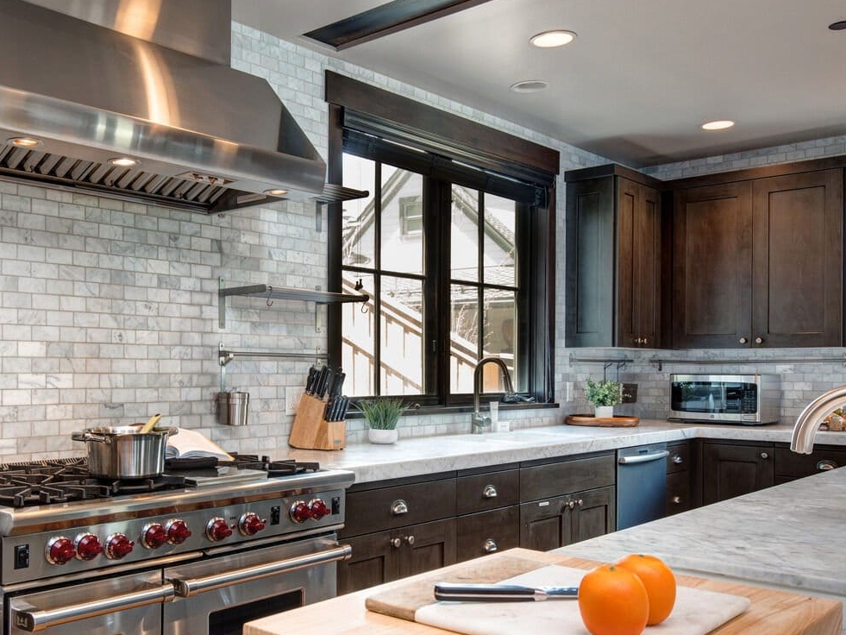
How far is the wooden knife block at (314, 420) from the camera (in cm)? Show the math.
Edge pixels: (305, 392), (305, 450)
Actual span across the view ≈ 24.0 cm
Span in pixels = 450 - 392 = 58 px
Focal length ≈ 880 px
Depth = focal length * actual span / span in pixels = 880 * 24.0 / 58 = 364.1 cm
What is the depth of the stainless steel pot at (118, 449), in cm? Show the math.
Edge pixels: (72, 436), (175, 430)
Actual span across the view ≈ 29.2 cm
Span in pixels = sqrt((175 - 72)^2 + (436 - 430)^2) = 103 px
Depth = focal length * actual span / span in pixels = 880 * 29.2 / 103 = 249.5 cm
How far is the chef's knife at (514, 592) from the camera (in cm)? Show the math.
Edge pixels: (433, 592), (578, 594)
Actual span across the view ≈ 18.1 cm
Span in pixels = sqrt((578 - 433)^2 + (594 - 592)^2) = 145 px
Depth = focal length * actual span / span in pixels = 880 * 18.1 / 145 = 109.8 cm
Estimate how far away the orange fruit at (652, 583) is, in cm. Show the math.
Edge pixels: (629, 554), (662, 623)
Actual span across the view ≈ 8.6 cm
Span in pixels = sqrt((662 - 629)^2 + (623 - 554)^2) = 76 px
Depth = focal length * actual span / span in pixels = 880 * 8.6 / 76 = 99.6 cm
